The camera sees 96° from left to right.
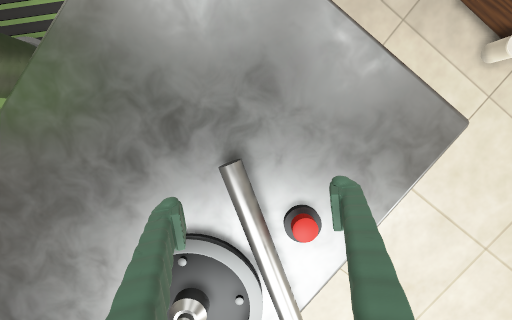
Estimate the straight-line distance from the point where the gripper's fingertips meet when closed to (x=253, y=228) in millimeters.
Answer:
190

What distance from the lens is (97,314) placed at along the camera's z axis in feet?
1.56

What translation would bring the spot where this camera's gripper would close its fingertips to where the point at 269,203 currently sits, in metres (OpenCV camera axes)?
(0.025, 0.038, 0.212)

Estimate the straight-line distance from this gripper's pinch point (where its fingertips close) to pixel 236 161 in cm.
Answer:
17.5

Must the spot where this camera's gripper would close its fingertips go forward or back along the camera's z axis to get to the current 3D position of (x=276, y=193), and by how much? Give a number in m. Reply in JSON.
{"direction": "forward", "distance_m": 0.209}

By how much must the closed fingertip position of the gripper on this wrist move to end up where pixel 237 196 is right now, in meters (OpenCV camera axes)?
(-0.032, 0.017, 0.166)

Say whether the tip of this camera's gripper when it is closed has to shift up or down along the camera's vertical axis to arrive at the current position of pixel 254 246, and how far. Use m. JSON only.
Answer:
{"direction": "down", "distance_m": 0.108}

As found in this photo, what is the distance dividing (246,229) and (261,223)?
28mm

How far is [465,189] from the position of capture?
1263 millimetres

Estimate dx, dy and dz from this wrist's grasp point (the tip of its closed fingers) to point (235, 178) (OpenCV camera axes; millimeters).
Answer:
(-35, -14, 161)

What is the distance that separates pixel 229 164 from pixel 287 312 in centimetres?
29.6

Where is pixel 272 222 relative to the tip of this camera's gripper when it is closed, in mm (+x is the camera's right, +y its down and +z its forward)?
(31, 75, 218)

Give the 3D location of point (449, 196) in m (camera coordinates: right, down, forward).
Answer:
(1.061, 0.200, 1.269)

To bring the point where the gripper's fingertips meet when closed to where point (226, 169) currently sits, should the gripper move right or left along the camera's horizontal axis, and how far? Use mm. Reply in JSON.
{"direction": "left", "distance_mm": 50}

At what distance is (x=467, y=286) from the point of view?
4.430 feet

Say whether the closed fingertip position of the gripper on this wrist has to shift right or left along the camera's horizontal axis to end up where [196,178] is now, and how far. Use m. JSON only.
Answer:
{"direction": "left", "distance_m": 0.112}

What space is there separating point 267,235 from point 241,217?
59mm

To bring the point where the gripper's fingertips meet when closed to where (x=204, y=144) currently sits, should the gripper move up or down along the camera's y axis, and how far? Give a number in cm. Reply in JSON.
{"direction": "up", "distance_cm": 7.4}

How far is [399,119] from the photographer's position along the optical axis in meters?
0.42

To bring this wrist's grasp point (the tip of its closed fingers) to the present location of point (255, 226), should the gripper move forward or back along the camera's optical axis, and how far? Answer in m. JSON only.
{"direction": "forward", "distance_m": 0.174}
